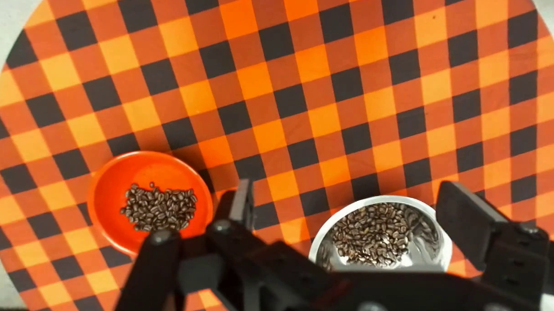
1. which one closer to camera, the spot at pixel (195, 77) or the spot at pixel (299, 288)?
The spot at pixel (299, 288)
2. Which one is closer to the lens, the spot at pixel (433, 87) or the spot at pixel (526, 233), in this image?
The spot at pixel (526, 233)
3. Estimate how far the spot at pixel (526, 233) lies from the spot at pixel (299, 288) in the physical scene. Roughly is fine.
Approx. 8 centimeters
4. Is the spot at pixel (195, 169) more distant from the camera than 38 centimeters? Return a boolean.
True
5. does the spot at pixel (351, 133) exceed 100 centimeters in distance from the camera
Return a boolean.
False
6. So how far is the spot at pixel (195, 169) from the spot at pixel (433, 87)? Roughly is fine.
Approx. 36 centimeters
7. Taking depth into account, what's the distance between the spot at pixel (138, 96) and the spot at pixel (195, 77)? Roughly is fine.
Approx. 8 centimeters
